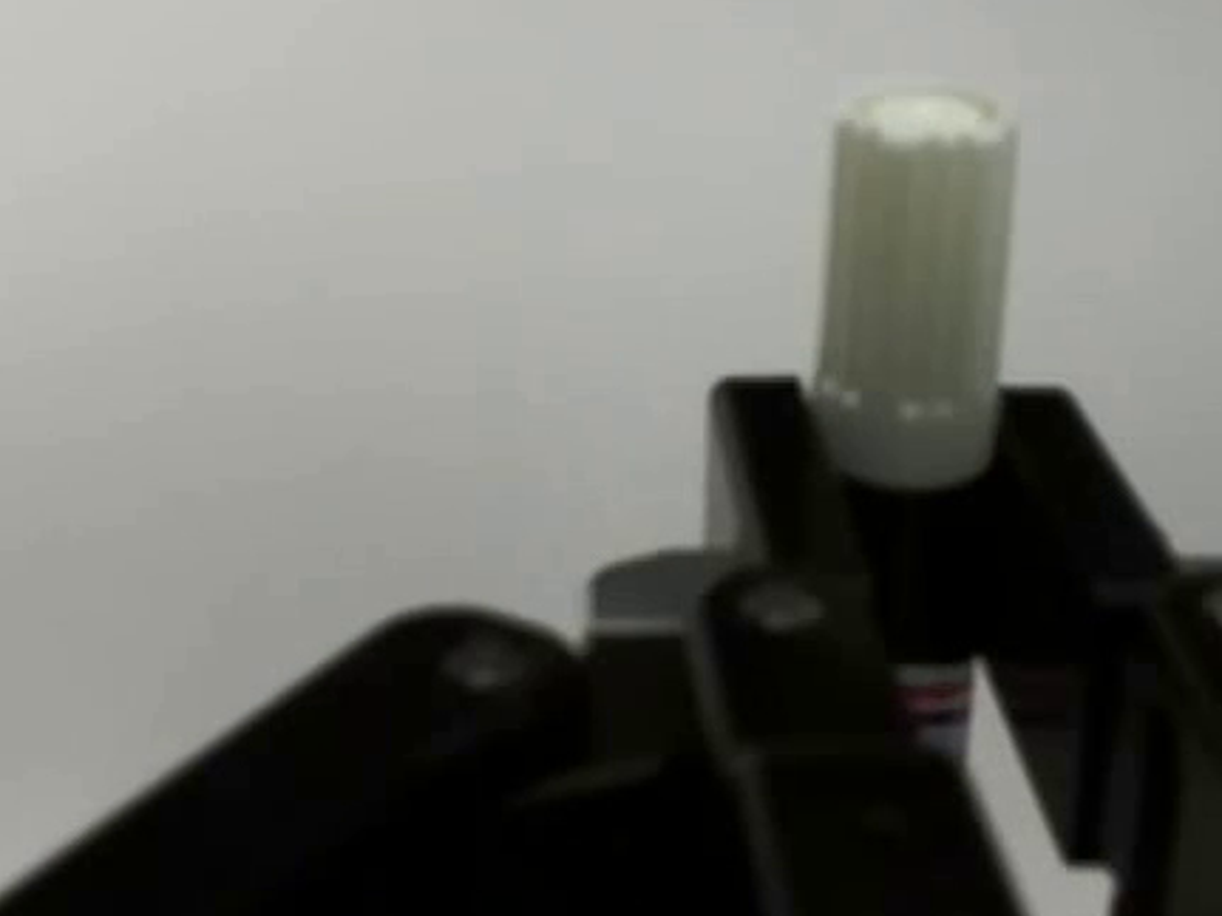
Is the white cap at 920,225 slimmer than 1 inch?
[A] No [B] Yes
[B]
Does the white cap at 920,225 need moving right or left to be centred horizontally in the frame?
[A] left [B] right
[A]
